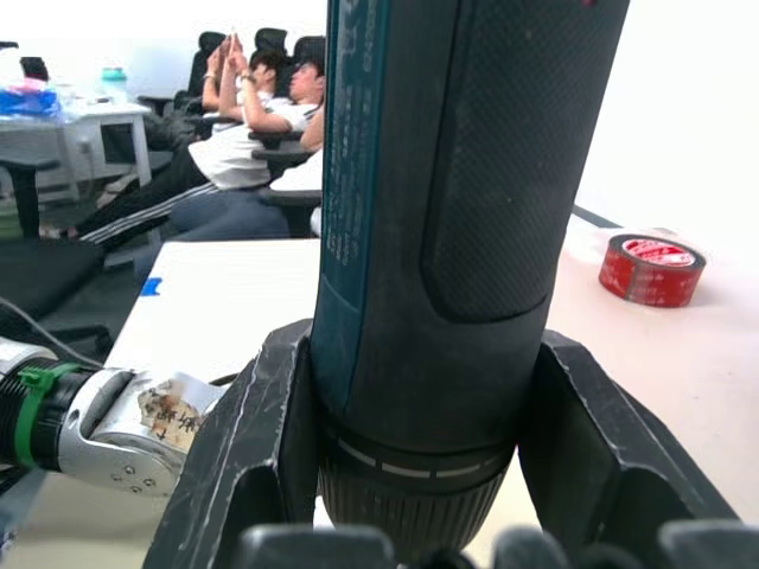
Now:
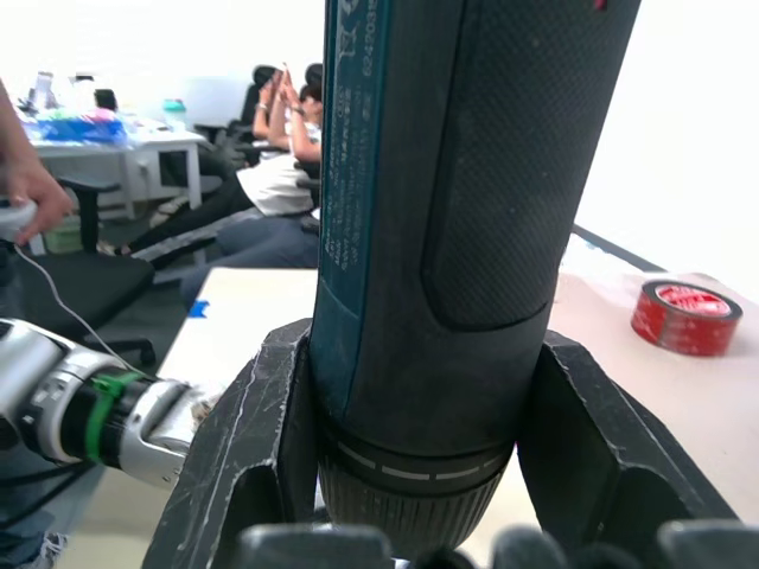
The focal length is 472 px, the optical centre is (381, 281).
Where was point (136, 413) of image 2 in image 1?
[74, 407]
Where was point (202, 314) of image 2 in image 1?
[155, 292]
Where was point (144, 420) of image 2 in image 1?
[83, 414]
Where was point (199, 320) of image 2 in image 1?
[152, 299]
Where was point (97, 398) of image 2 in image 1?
[26, 394]
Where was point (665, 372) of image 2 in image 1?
[636, 326]
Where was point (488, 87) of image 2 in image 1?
on the gripper
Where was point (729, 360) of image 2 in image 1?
[695, 310]
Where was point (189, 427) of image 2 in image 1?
[136, 419]
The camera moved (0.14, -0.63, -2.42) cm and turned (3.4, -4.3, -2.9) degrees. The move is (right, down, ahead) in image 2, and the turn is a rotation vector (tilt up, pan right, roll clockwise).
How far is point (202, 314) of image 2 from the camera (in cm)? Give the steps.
Match in image 1: (155, 292)
Lens distortion: small
Without the rotation = (155, 292) rotated by (-3.4, 4.3, 2.9) degrees = (196, 309)
Parallax in x = 196 - 202 = -6 px, too small to triangulate
Depth by eye ~ 53.8 cm
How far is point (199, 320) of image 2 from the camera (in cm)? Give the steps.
Match in image 1: (152, 299)
Lens distortion: small
Without the rotation = (152, 299) rotated by (-3.4, 4.3, 2.9) degrees = (192, 316)
Parallax in x = 192 - 199 = -7 px, too small to triangulate
Depth by eye ~ 52.6 cm
